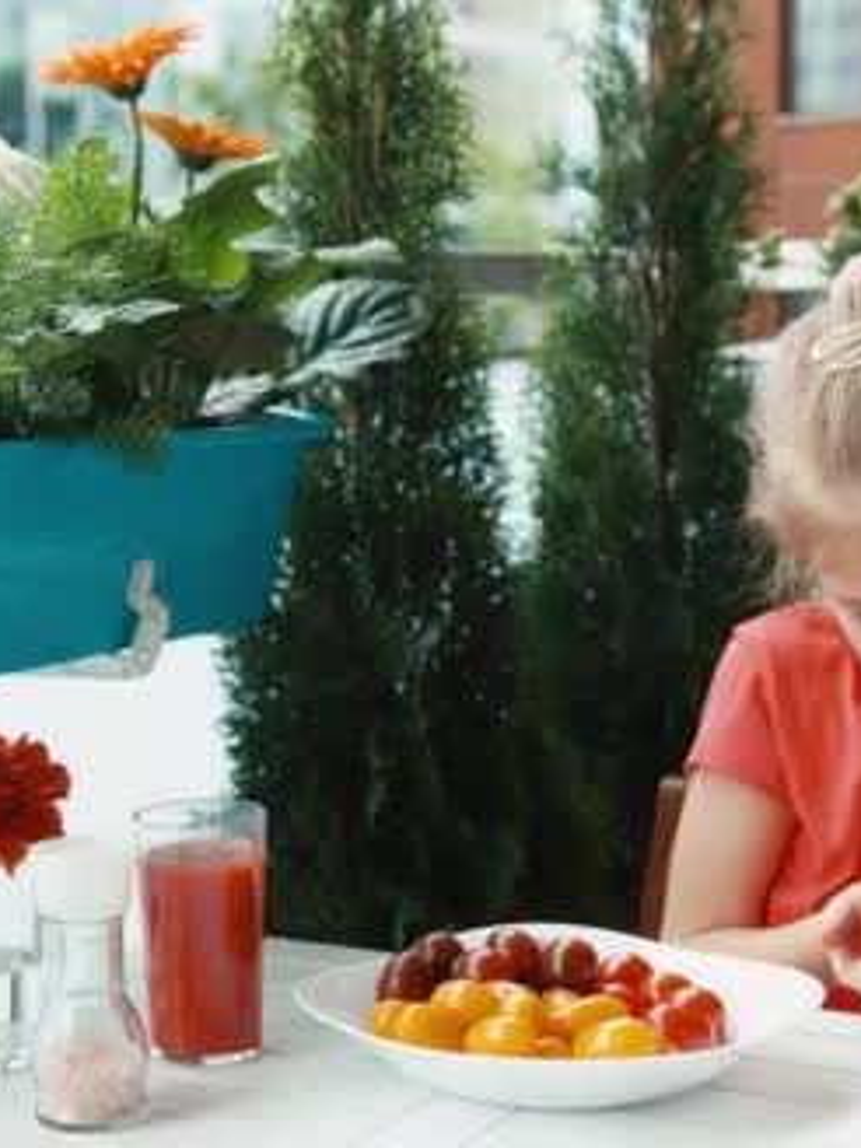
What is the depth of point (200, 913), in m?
1.361
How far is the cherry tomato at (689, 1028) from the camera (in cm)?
127.0
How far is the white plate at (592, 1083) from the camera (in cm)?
125.6
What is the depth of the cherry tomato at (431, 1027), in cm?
127.8
